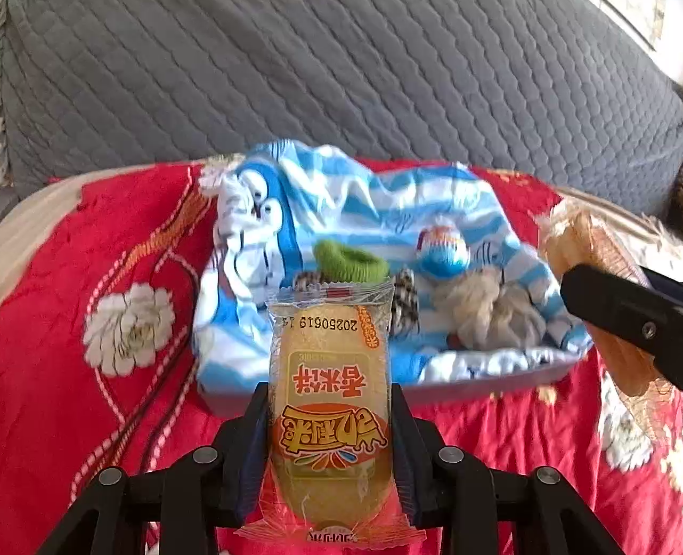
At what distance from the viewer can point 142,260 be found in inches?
10.94

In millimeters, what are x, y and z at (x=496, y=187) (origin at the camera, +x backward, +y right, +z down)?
(-470, 245, -147)

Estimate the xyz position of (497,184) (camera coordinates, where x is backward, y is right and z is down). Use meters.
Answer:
(-0.479, 0.253, -0.155)

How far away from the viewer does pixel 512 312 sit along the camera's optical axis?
0.233 m

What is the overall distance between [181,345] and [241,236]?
9.6 cm

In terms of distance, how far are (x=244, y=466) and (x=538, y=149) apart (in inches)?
31.62

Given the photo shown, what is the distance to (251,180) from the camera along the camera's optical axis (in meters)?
0.295

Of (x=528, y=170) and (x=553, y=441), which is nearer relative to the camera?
(x=553, y=441)

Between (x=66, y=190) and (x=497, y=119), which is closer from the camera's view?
(x=66, y=190)

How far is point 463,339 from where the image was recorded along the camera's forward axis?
237 millimetres

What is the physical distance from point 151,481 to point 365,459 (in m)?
0.061

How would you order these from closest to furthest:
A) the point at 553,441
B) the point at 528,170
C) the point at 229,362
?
1. the point at 229,362
2. the point at 553,441
3. the point at 528,170

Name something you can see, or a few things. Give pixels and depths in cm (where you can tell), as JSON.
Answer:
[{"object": "yellow rice-cake snack packet", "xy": [328, 410], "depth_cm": 9.3}, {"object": "green hair tie", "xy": [350, 261]}, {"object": "grey quilted headboard cover", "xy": [336, 64], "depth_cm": 46.8}, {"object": "blue-and-white striped cloth", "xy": [368, 218], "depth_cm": 34.9}, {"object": "red floral bedspread", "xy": [43, 346]}, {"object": "blue wrapped candy", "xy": [443, 253], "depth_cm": 28.4}]

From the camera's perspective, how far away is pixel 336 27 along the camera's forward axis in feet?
1.411

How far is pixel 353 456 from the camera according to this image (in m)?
0.086

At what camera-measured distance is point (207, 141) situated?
49.7 centimetres

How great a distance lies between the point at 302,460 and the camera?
8.3 cm

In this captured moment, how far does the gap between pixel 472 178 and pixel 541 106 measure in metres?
0.465
